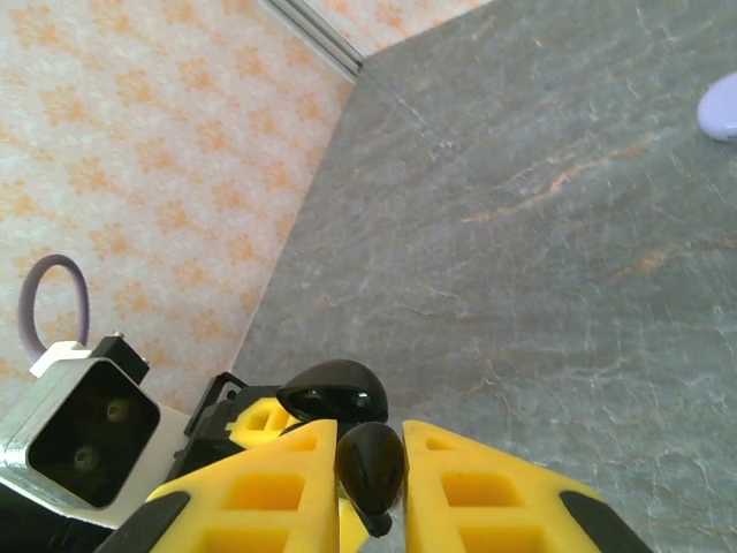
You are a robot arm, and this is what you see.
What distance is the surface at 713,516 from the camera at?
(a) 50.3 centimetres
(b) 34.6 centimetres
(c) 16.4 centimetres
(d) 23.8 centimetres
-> (d) 23.8 centimetres
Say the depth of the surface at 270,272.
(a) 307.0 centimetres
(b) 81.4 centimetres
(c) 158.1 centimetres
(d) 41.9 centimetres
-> (b) 81.4 centimetres
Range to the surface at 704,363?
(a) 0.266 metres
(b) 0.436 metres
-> (a) 0.266 metres
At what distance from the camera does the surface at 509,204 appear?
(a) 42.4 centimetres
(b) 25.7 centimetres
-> (a) 42.4 centimetres
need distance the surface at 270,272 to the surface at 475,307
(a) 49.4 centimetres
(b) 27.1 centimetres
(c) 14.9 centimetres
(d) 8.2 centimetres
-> (a) 49.4 centimetres
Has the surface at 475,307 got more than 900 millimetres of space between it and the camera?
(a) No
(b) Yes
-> (a) No
